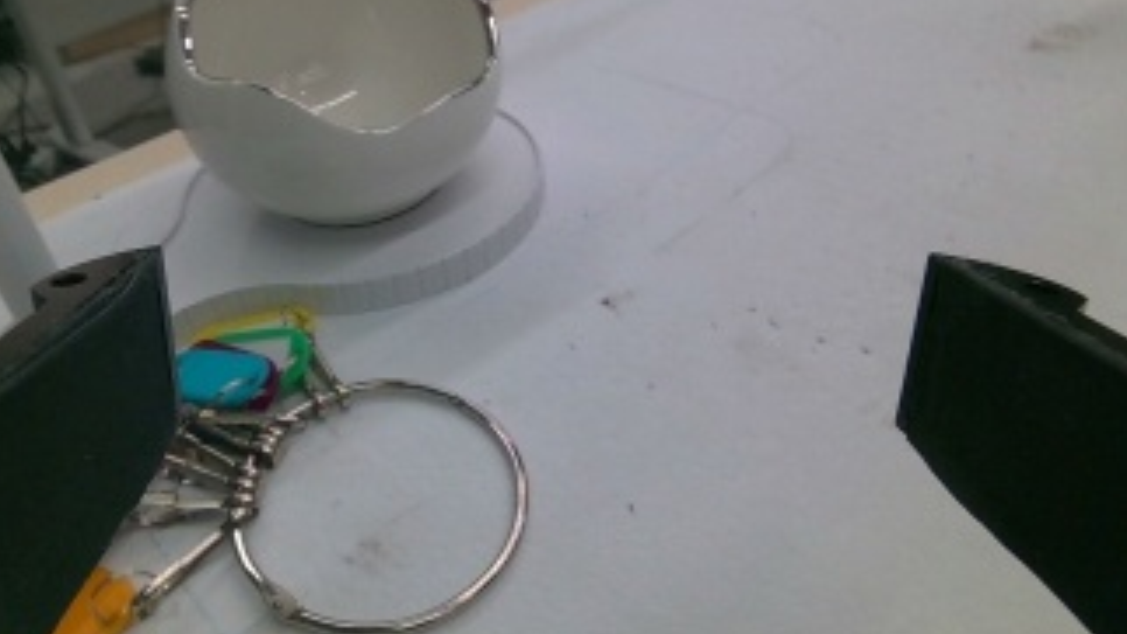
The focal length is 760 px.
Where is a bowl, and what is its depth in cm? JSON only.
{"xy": [334, 96], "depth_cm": 35.2}
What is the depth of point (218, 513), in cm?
22.2
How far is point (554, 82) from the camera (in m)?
0.457
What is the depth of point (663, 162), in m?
0.369
